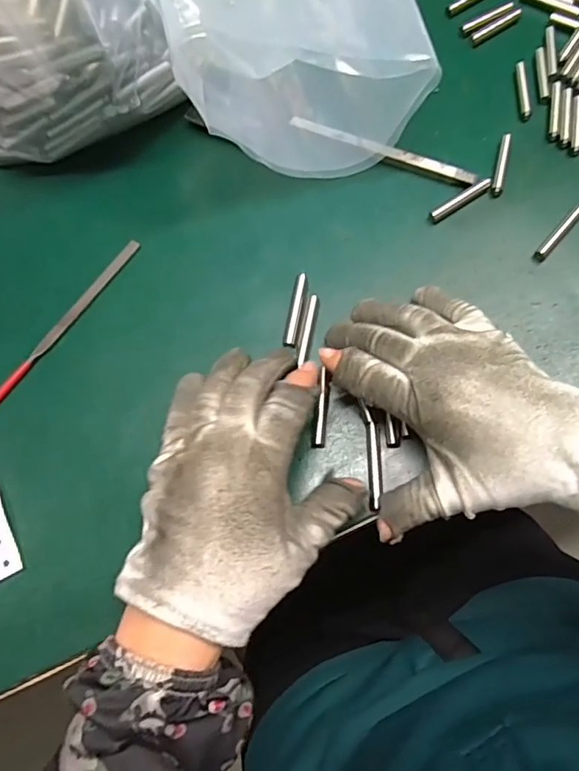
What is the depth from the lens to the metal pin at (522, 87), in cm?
37.2
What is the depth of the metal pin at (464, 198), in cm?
34.5
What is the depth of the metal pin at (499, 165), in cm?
35.6
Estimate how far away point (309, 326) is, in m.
0.31
